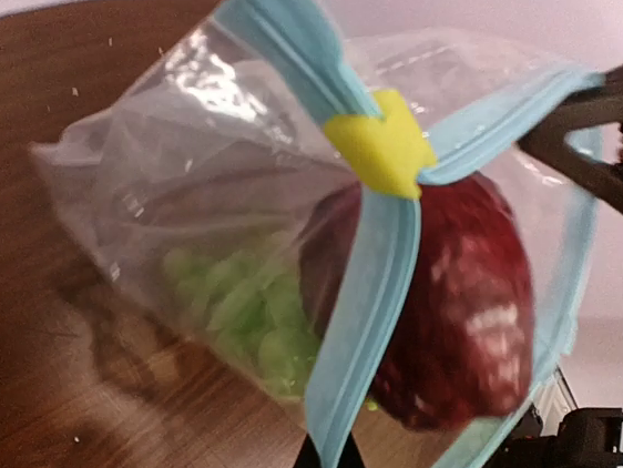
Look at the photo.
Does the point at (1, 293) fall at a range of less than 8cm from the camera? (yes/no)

No.

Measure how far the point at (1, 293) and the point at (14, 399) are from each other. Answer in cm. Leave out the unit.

7.3

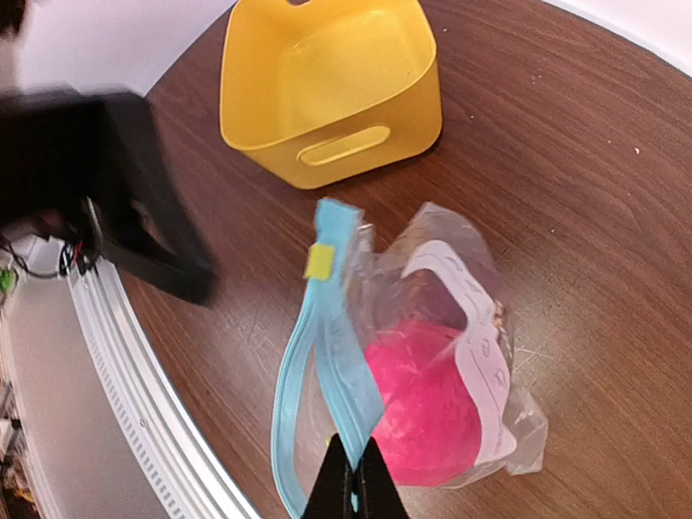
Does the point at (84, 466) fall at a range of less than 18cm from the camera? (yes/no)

No.

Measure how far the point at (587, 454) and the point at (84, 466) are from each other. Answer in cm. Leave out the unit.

67.8

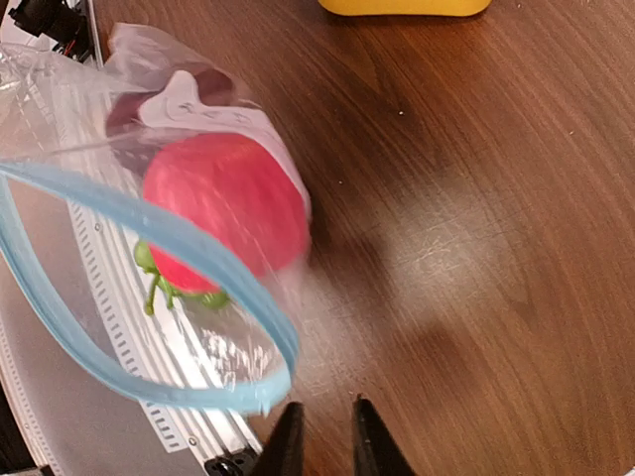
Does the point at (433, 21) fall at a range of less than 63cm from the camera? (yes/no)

Yes.

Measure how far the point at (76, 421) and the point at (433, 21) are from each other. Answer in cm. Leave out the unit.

68.7

